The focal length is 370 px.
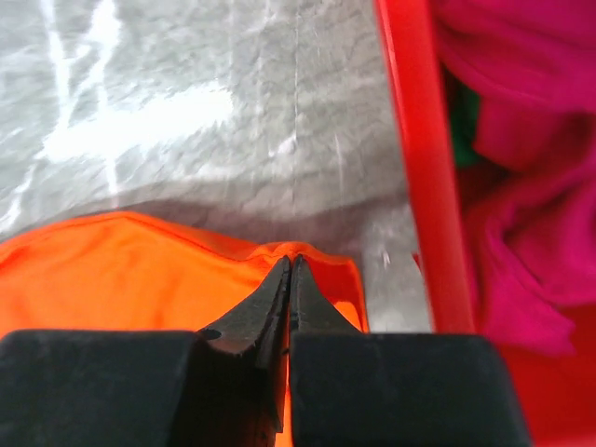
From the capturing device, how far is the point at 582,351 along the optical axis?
17.9 cm

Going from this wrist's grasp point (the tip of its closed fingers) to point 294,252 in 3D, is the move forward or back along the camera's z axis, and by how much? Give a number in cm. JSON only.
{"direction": "forward", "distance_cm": 4.2}

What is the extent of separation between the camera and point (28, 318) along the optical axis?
228mm

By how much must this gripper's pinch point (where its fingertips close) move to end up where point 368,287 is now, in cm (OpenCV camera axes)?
(4.2, 2.0, 6.3)

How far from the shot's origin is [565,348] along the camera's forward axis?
0.18m

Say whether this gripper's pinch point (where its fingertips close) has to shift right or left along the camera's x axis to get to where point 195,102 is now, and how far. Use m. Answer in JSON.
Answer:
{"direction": "left", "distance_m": 0.050}

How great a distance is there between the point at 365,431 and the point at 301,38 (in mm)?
177

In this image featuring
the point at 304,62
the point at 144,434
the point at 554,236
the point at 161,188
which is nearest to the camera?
the point at 144,434

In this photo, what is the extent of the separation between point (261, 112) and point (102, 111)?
0.08 m

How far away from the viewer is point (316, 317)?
3.40 inches

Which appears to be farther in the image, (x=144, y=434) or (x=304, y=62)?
(x=304, y=62)

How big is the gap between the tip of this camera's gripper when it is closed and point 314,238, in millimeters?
57

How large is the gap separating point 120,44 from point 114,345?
7.38 inches

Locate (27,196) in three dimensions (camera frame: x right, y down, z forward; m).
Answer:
(-0.156, -0.014, 0.203)

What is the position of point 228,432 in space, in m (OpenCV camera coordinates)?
(-0.010, 0.029, 0.049)

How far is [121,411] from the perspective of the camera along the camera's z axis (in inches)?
1.17

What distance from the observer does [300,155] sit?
0.623 feet

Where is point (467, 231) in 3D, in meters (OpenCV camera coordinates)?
(0.073, 0.004, 0.164)

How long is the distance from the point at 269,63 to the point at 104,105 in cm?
8.7

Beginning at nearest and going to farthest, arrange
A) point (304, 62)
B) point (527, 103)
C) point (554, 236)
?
point (527, 103) < point (554, 236) < point (304, 62)

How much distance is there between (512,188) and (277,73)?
0.12m

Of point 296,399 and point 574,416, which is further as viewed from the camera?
point 574,416

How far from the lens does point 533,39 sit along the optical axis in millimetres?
106

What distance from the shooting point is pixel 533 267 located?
169mm

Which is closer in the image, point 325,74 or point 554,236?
point 554,236

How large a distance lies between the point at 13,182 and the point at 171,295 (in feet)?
0.35

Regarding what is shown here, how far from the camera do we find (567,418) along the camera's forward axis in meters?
0.15
